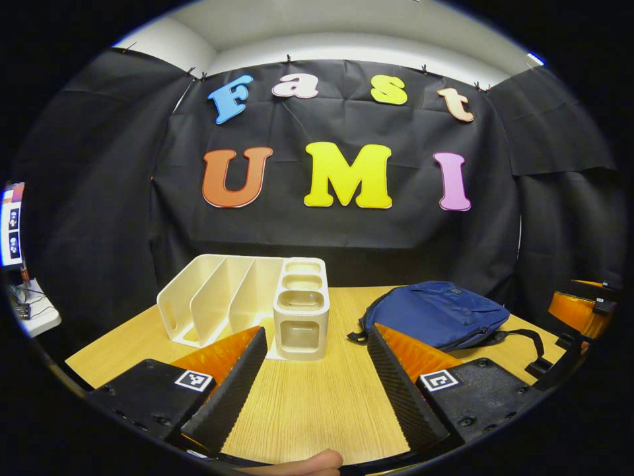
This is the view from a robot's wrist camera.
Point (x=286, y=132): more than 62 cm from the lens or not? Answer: Yep
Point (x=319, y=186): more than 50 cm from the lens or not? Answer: Yep
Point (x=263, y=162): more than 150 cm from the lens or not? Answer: Nope
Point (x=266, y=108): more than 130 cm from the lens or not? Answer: Nope
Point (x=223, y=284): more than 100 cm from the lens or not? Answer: Nope
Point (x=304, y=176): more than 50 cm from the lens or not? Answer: Yep
